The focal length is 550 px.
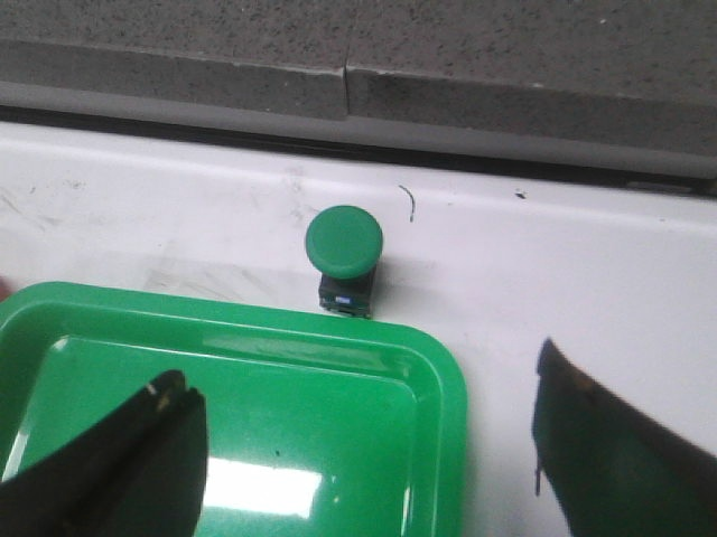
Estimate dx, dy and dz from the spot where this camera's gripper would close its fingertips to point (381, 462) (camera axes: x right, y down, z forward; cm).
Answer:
(1.1, 7.7, 17.5)

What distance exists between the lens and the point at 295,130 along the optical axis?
362 mm

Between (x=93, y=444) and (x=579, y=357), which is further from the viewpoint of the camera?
(x=579, y=357)

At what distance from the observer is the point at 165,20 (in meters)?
0.300

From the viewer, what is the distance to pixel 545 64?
0.911 feet

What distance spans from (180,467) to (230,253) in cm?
24.9

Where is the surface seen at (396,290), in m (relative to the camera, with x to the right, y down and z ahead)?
(0.025, 0.021, 0.329)

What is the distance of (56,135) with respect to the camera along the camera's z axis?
38.5 centimetres

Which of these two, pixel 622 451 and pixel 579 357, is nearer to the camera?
pixel 622 451

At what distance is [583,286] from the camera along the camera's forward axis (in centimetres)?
32.8

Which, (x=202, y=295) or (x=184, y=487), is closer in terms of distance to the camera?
(x=184, y=487)

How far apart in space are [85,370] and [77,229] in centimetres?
9.4

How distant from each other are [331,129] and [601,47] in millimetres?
159

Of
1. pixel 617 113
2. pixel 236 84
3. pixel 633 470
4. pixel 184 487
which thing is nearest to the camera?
pixel 633 470

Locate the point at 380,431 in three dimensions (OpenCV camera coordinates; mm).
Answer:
(14, 95, 297)

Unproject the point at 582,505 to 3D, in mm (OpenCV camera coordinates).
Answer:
(38, 42, 94)

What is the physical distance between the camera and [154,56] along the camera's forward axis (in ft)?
0.961

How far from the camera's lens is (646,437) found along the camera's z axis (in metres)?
0.081

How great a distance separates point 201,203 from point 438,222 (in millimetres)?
154

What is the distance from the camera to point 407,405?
0.991 feet

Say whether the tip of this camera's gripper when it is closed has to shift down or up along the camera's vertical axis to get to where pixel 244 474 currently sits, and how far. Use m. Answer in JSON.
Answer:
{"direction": "down", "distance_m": 0.083}

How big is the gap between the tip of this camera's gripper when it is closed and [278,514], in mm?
198

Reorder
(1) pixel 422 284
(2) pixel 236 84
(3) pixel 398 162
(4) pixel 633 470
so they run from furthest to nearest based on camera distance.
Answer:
(3) pixel 398 162 → (1) pixel 422 284 → (2) pixel 236 84 → (4) pixel 633 470

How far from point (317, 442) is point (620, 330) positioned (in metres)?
0.181

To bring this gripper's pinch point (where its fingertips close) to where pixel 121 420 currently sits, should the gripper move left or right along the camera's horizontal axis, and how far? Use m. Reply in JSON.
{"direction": "left", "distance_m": 0.041}

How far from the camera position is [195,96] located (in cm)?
32.0

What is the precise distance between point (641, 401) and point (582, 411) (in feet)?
0.803
